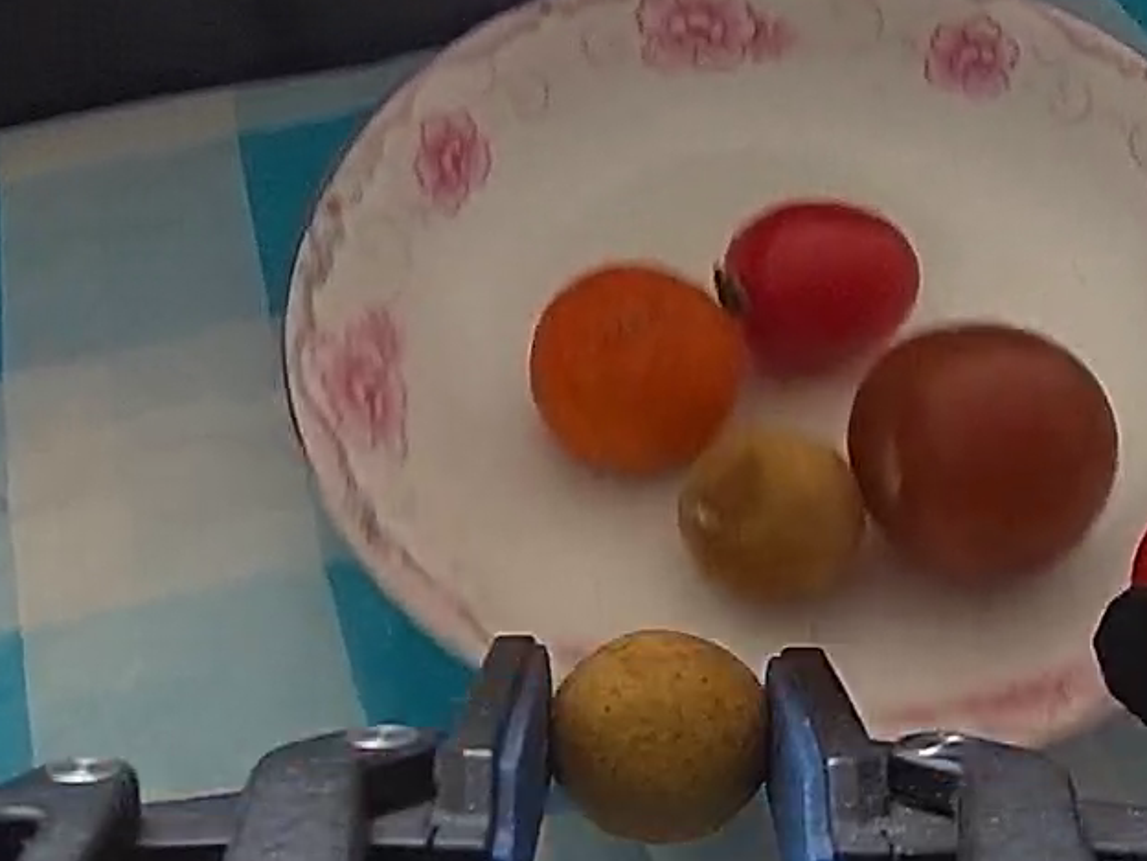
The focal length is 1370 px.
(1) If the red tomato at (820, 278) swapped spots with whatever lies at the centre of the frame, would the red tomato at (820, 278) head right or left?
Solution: left
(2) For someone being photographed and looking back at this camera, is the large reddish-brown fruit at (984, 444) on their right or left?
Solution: left
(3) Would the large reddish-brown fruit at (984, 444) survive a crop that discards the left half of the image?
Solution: yes
